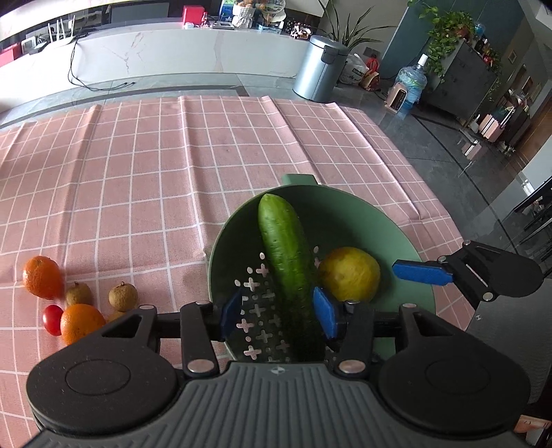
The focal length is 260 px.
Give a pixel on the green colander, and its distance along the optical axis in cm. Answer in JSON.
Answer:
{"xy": [373, 214], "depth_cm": 24.7}

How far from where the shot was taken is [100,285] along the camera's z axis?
0.675 ft

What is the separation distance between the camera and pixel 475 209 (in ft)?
4.566

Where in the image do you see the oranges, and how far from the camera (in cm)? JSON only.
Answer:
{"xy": [81, 322], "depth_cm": 15.2}

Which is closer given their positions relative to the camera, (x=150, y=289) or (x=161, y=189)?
(x=150, y=289)

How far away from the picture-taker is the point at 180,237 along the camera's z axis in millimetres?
261

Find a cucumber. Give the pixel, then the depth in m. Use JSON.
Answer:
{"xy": [285, 248], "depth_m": 0.200}

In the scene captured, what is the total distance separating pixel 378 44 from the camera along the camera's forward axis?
5.726ft

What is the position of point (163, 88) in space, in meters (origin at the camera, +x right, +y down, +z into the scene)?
(-0.631, -0.788, 1.170)

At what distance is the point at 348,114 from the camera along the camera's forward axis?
543mm

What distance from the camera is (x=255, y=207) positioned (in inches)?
8.36

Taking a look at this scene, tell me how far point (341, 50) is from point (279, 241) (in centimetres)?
145.7

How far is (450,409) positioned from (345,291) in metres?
0.185

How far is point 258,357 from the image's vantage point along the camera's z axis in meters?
0.212

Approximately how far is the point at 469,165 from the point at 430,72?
99.4cm

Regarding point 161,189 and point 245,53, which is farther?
point 245,53

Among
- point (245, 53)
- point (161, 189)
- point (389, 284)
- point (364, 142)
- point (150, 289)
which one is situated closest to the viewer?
point (150, 289)

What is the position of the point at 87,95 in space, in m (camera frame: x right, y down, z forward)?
(-1.077, -0.766, 1.006)

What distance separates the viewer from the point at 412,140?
63.52 inches

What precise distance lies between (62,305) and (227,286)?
17.5 centimetres
